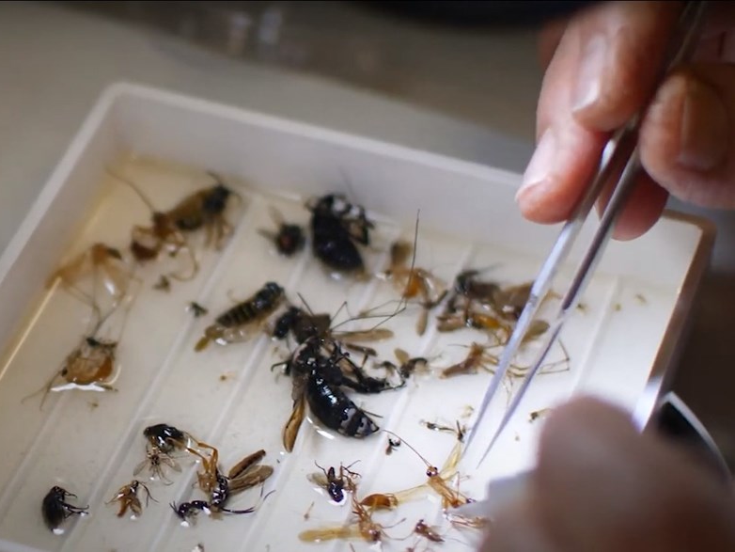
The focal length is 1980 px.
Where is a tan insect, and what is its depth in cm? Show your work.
Location: (415, 282)
Endpoints: (393, 244), (425, 331)
Size in pixels = sqrt((425 - 393)^2 + (331 - 244)^2) = 93 px
Actual size ≈ 1.5 cm
Distance from the camera = focal length * actual size / size in pixels = 1980 * 1.5 / 93 = 31.9 cm
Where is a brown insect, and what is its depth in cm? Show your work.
Location: (180, 224)
Endpoints: (129, 246), (234, 195)
Size in pixels = sqrt((234 - 129)^2 + (246 - 195)^2) = 117 px
Actual size ≈ 2.0 cm
Distance from the camera = focal length * actual size / size in pixels = 1980 * 2.0 / 117 = 33.8 cm
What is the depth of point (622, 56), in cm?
27.9
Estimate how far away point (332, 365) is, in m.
0.308
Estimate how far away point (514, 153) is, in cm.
34.6
